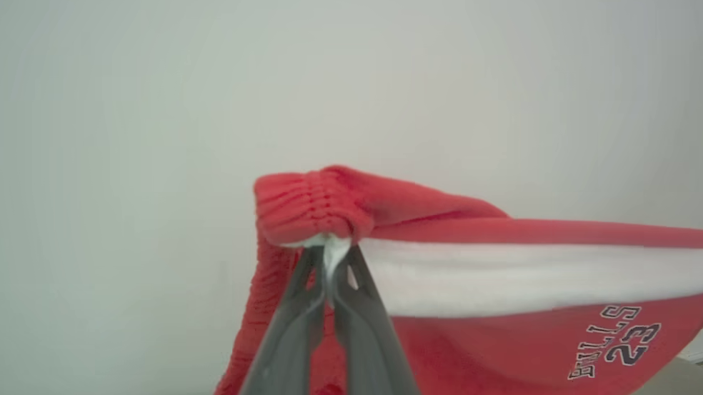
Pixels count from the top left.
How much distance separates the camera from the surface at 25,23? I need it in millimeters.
249 mm.
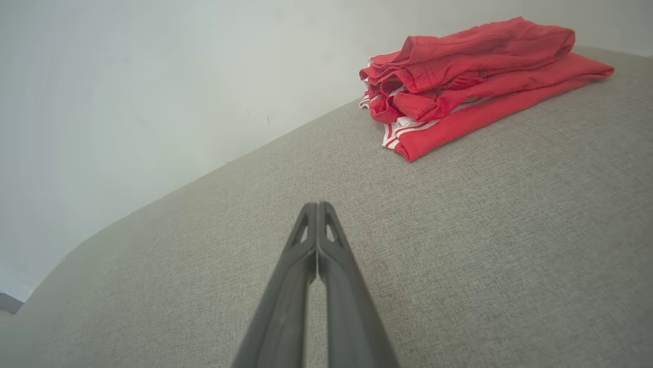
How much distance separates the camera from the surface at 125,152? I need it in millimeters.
627 mm.
